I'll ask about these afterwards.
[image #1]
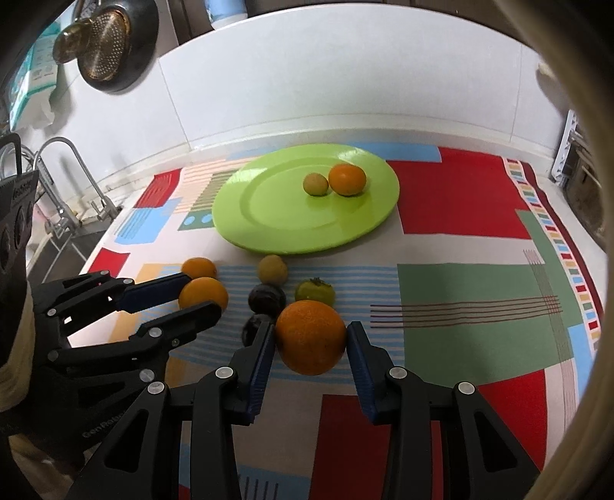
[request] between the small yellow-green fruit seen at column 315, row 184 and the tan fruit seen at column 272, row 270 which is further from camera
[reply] The small yellow-green fruit
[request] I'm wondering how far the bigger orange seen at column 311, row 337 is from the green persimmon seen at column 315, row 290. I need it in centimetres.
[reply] 6.4 centimeters
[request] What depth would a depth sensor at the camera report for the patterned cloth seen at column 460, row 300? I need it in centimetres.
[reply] 16.4 centimeters
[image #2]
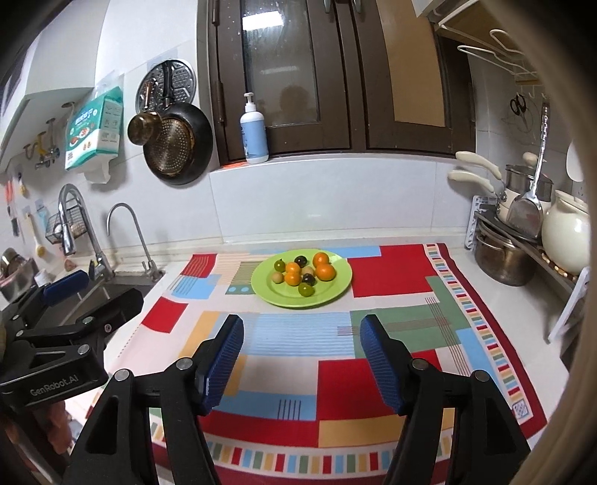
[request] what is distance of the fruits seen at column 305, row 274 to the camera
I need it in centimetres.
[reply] 47.7 centimeters
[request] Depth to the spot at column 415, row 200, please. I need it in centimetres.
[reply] 52.9 centimeters
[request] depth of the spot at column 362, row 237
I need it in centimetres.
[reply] 57.6 centimeters
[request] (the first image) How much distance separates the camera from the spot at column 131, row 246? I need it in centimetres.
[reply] 28.0 centimeters
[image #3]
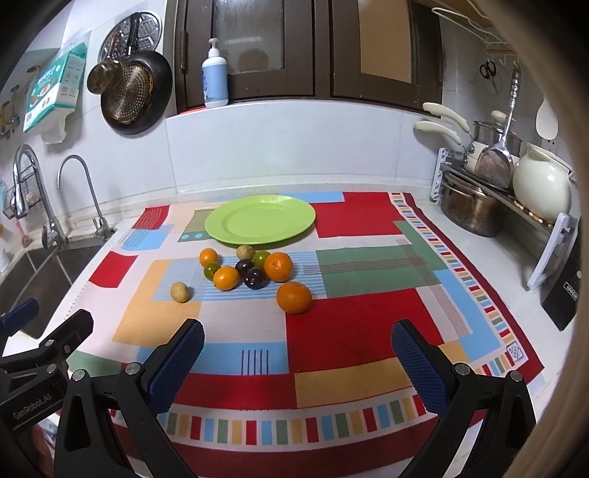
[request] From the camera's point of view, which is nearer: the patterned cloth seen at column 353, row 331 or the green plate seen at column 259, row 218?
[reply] The patterned cloth
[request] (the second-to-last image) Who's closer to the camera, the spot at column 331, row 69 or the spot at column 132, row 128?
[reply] The spot at column 132, row 128
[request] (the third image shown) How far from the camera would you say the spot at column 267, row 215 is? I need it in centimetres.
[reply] 47.0 centimeters
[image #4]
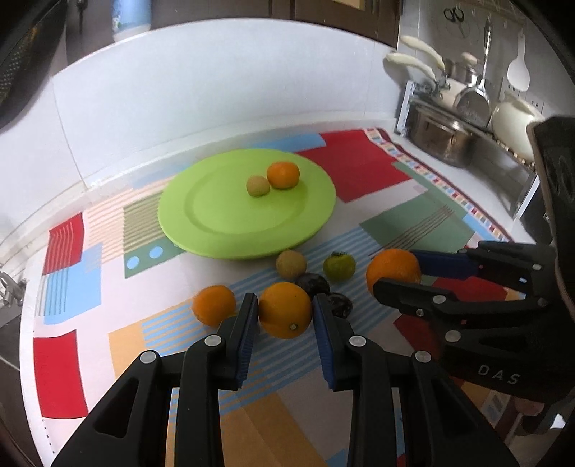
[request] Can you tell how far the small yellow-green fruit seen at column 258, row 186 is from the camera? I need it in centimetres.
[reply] 25.7 centimeters
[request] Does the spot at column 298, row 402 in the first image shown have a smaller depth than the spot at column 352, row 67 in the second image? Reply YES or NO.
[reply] YES
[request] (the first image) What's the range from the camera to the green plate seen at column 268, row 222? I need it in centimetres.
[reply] 24.5 centimeters
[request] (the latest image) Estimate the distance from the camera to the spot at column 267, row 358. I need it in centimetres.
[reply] 14.9 centimeters
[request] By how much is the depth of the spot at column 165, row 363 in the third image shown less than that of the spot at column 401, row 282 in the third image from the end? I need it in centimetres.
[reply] 39.5 centimeters
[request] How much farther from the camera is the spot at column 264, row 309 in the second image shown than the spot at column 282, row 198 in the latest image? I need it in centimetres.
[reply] 16.5 centimeters
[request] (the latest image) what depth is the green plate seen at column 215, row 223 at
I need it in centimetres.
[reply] 23.6 centimeters
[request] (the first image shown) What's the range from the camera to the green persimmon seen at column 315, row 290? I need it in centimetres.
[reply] 16.5 centimeters
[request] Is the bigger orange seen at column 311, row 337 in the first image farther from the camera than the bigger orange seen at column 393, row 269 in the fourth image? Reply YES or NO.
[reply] NO
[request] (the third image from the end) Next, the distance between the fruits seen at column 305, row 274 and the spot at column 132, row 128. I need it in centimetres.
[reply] 55.2 centimeters
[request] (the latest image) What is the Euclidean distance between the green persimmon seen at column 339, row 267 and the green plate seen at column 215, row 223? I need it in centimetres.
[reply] 14.0 centimeters
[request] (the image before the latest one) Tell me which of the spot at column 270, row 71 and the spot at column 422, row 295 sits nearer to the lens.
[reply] The spot at column 422, row 295
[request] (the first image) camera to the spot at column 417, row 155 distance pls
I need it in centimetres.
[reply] 29.6 centimeters
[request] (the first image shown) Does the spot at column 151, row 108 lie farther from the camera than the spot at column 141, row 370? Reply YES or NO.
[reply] YES
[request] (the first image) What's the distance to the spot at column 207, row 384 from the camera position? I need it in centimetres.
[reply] 6.7 centimeters
